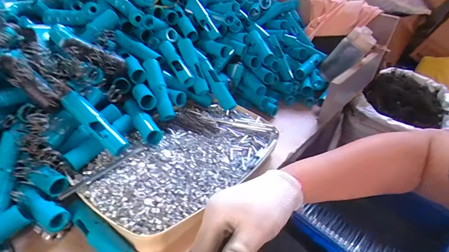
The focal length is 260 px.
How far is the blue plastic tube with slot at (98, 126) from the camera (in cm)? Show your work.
Endpoints: (65, 95), (121, 152)
True size: about 12.5 cm
Size in pixels = sqrt((121 - 65)^2 + (152 - 95)^2) = 80 px
Distance from the camera = focal length * true size / size in pixels = 260 * 12.5 / 80 = 40.6 cm
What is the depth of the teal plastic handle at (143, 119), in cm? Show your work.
Endpoints: (126, 101), (158, 143)
True size: about 9.3 cm
Size in pixels = sqrt((158 - 126)^2 + (143 - 101)^2) = 53 px
Distance from the camera = focal length * true size / size in pixels = 260 * 9.3 / 53 = 45.6 cm
